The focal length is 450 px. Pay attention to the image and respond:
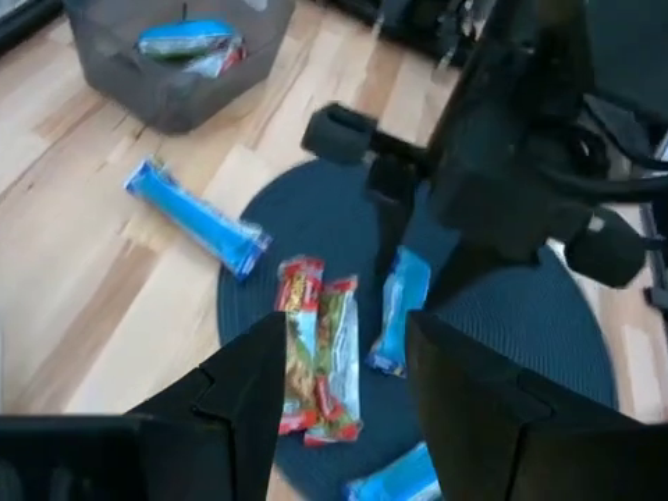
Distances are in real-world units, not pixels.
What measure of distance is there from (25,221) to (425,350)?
1.157 feet

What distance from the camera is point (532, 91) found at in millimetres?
191

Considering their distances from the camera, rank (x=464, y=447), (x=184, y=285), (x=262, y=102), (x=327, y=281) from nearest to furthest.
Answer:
(x=464, y=447) < (x=184, y=285) < (x=327, y=281) < (x=262, y=102)

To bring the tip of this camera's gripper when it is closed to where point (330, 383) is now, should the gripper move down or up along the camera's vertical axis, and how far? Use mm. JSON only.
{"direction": "down", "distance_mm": 75}

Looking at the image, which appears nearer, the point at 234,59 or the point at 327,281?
the point at 327,281

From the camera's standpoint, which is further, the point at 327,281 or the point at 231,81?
the point at 231,81

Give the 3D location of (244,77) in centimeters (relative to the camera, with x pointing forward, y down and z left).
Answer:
(46.4, -18.0, 9.4)

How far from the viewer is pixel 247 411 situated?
0.065 metres

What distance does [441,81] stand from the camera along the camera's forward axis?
648 mm

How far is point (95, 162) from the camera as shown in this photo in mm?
381

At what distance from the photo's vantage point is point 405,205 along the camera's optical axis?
25.5cm

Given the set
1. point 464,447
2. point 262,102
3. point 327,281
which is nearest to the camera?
point 464,447

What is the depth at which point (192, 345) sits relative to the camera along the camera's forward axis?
32.4 cm

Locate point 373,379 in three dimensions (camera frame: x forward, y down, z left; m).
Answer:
(0.358, 0.102, -0.031)

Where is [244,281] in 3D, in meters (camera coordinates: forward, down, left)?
(0.365, 0.026, 0.074)

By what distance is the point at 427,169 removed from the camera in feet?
0.844

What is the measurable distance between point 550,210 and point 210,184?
11.89 inches

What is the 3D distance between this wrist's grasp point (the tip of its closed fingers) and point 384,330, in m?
0.268

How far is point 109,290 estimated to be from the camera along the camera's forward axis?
325mm

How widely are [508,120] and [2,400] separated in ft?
1.045

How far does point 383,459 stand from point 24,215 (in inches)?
12.95

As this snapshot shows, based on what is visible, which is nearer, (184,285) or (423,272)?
(184,285)

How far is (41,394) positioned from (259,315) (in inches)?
6.16

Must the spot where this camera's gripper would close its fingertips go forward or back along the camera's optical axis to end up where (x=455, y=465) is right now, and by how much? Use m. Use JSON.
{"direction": "back", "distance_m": 0.030}

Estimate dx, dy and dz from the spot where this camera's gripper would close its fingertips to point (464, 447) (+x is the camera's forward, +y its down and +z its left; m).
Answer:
(-0.034, 0.013, -0.018)

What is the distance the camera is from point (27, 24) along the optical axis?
43.0cm

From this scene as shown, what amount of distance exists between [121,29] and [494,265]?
1.408ft
